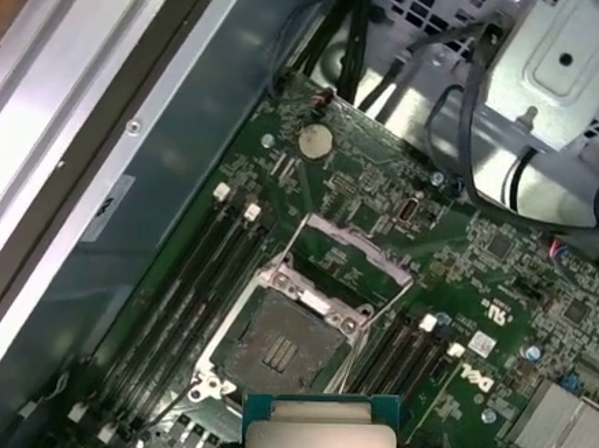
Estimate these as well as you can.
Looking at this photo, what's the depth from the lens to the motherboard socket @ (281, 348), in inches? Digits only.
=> 12.2
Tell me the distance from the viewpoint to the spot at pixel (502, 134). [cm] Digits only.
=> 33.7
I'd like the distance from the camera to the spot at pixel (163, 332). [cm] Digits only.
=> 31.2
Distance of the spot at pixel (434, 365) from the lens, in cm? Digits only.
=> 30.7
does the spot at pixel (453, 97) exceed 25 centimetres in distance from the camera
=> Yes
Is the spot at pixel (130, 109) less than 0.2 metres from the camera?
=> Yes
